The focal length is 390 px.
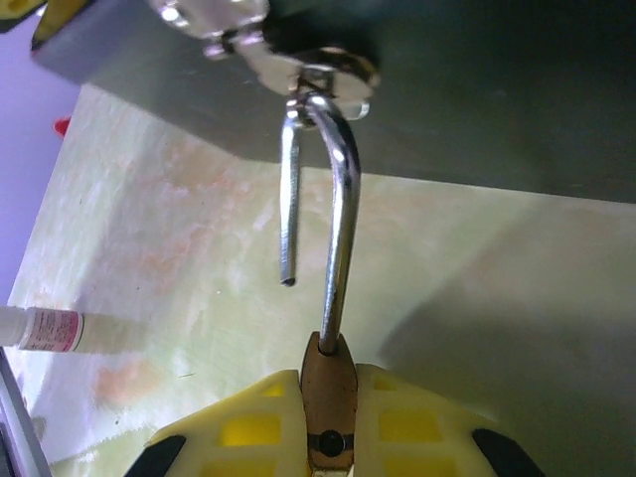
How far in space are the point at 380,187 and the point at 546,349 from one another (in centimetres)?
6.5

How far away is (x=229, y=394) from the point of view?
147 millimetres

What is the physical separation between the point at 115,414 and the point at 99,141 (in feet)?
0.916

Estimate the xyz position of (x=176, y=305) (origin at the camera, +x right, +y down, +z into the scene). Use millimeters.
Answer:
(-72, 33, 192)

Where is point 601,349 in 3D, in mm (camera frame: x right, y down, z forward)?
(55, 22, 75)

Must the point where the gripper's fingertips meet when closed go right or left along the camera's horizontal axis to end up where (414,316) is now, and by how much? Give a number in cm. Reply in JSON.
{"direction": "right", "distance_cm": 2.4}

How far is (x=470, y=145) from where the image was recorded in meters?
0.081

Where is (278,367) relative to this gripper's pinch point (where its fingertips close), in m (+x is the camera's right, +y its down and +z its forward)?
(-0.016, 0.008, 0.040)

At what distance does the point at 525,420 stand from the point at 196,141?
0.683ft

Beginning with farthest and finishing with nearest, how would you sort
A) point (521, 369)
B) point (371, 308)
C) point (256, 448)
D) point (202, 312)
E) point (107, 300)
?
1. point (107, 300)
2. point (202, 312)
3. point (371, 308)
4. point (521, 369)
5. point (256, 448)

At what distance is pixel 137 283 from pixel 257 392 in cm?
17.9

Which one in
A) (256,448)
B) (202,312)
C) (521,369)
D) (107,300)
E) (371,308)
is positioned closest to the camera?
(256,448)

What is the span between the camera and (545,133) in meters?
0.066

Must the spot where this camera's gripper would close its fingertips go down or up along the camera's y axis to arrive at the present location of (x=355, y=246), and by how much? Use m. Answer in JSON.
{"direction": "up", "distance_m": 0.034}

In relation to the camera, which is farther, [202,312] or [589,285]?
[202,312]

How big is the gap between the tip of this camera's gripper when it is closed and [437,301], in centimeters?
3.6

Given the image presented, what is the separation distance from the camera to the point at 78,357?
265 millimetres

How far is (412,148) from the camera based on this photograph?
0.094 m

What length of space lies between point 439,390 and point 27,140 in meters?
0.654

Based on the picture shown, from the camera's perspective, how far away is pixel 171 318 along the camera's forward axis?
0.192 m

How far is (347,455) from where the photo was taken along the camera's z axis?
0.252 ft

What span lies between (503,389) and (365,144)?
67 mm

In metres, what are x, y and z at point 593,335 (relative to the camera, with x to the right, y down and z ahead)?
(0.055, 0.019, 0.077)

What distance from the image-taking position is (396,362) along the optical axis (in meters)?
0.104

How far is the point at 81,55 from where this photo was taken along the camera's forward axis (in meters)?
0.114

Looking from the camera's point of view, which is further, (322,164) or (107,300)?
(107,300)

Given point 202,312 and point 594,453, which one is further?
point 202,312
